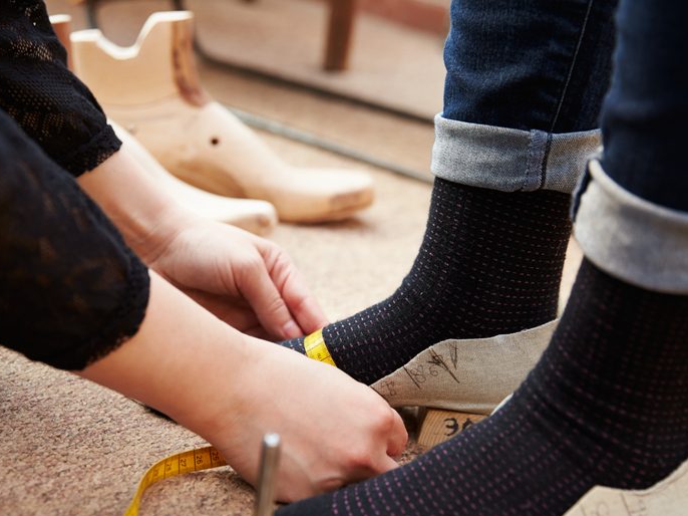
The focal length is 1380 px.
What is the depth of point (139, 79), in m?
1.302
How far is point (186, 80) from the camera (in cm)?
132.0
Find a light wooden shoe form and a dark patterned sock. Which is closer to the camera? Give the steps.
Light wooden shoe form: pixel (203, 125), depth ≈ 131.5 cm
Dark patterned sock: pixel (551, 442), depth ≈ 72.4 cm
Compare the depths: 72.4 < 131.5
Answer: dark patterned sock
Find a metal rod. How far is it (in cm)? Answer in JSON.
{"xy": [263, 509], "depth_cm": 66.0}
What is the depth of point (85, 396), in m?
0.907
